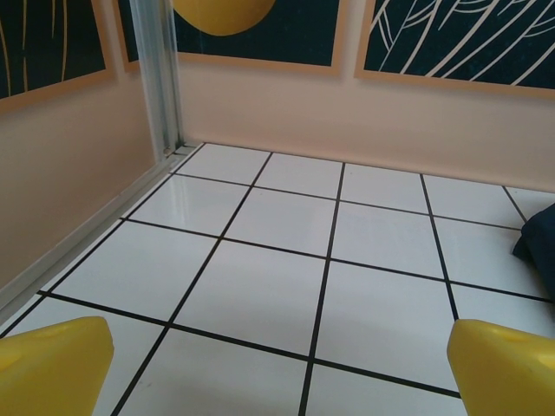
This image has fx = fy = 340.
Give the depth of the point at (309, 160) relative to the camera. Relative to the camera, the point at (309, 160) sits at a depth of 462 millimetres.
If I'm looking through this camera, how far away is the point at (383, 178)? The point at (383, 178) appears at a camera distance of 428 millimetres.
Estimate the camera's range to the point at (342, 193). The scene depth at the point at (342, 193) is 395 millimetres.
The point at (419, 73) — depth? From the lens, the point at (419, 73) is about 419 millimetres away.
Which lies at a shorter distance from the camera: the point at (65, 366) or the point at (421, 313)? Looking at the point at (65, 366) and the point at (421, 313), the camera sits closer to the point at (65, 366).
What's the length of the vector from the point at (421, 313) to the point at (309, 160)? The real-world distance between the point at (421, 313) and the point at (309, 160) is approximately 260 millimetres.
